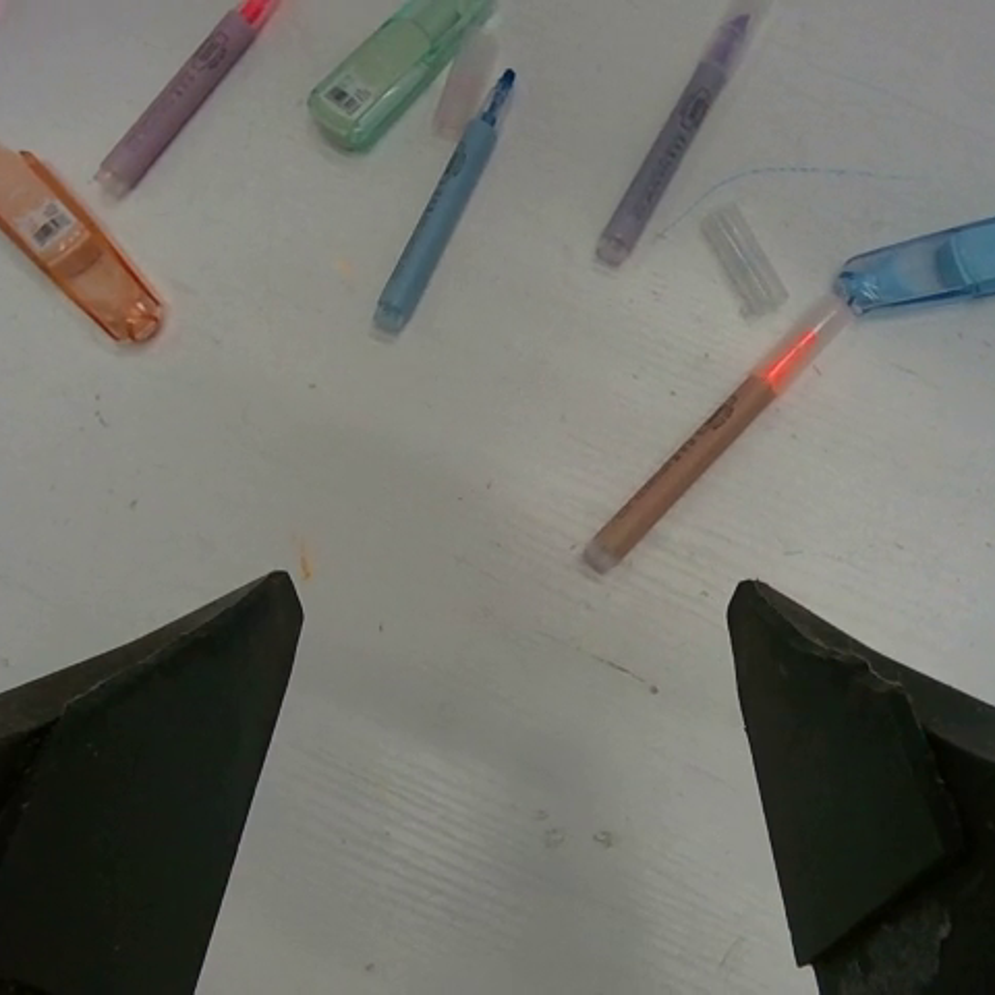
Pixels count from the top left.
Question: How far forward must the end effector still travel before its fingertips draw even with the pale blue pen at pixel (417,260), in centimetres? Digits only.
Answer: 16.0

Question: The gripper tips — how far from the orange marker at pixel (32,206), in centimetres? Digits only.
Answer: 24.8

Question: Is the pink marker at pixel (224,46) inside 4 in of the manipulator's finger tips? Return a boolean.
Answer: False

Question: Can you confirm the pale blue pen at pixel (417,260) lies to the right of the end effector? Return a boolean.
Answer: False

